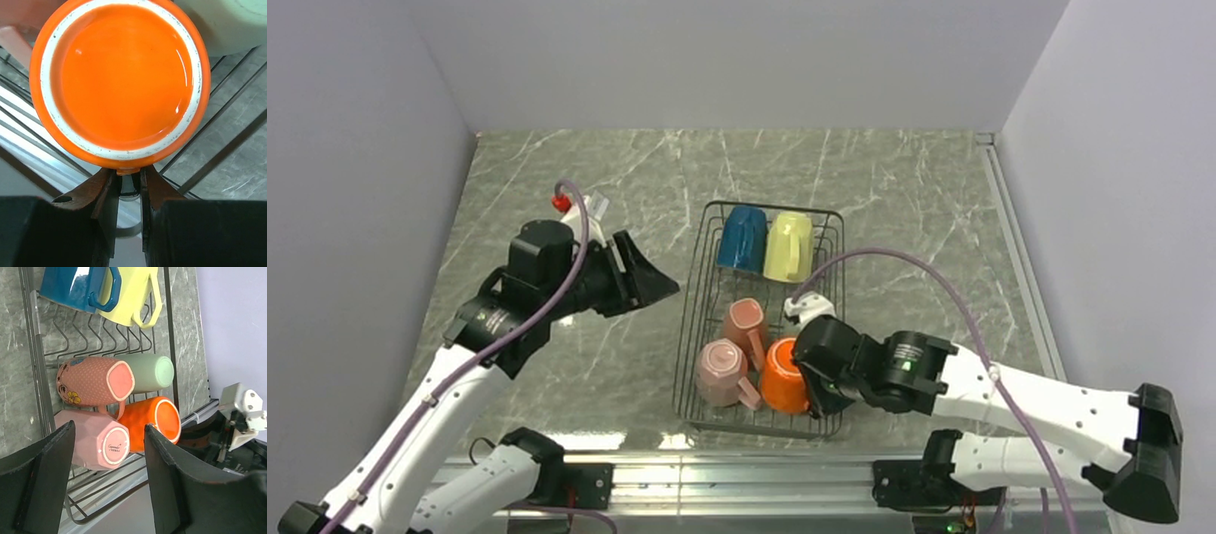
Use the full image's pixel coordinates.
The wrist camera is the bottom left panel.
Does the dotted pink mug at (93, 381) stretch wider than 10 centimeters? No
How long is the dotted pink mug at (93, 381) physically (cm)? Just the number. 11.3
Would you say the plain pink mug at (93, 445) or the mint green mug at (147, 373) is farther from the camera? mint green mug
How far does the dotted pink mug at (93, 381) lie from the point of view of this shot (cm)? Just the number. 28.5
